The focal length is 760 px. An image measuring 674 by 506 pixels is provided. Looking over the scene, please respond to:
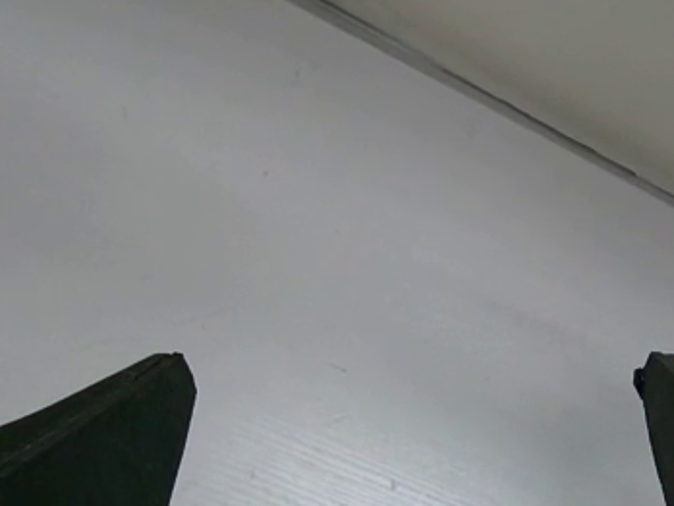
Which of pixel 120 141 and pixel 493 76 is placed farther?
pixel 493 76

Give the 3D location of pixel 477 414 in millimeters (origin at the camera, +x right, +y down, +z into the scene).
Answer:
(98, 112, 512)

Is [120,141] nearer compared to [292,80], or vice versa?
[120,141]

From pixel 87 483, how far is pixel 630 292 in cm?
56.6

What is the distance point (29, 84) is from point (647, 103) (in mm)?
469

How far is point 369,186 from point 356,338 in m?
0.123

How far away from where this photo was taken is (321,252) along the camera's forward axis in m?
0.531

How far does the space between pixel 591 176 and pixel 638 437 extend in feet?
0.763

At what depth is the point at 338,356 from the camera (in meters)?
0.501

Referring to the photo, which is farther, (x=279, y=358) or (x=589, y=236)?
(x=589, y=236)

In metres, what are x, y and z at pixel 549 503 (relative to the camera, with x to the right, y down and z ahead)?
(0.145, 0.172, 0.498)

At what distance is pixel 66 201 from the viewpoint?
1.618ft

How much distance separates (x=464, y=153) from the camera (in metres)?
0.612

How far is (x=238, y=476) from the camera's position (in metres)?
0.448

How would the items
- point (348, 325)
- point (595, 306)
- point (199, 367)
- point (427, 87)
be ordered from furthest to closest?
point (427, 87) → point (595, 306) → point (348, 325) → point (199, 367)

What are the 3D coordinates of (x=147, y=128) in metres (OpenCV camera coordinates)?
(-0.125, -0.083, 0.532)

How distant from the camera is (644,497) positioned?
0.522 m

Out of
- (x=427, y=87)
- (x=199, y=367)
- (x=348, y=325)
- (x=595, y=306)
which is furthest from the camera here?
(x=427, y=87)

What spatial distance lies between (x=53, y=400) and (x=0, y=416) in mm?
26

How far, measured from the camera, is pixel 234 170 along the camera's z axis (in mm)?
539

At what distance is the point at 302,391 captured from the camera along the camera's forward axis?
48.3 cm

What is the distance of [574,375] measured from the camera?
55.1cm

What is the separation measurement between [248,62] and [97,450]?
0.498 meters
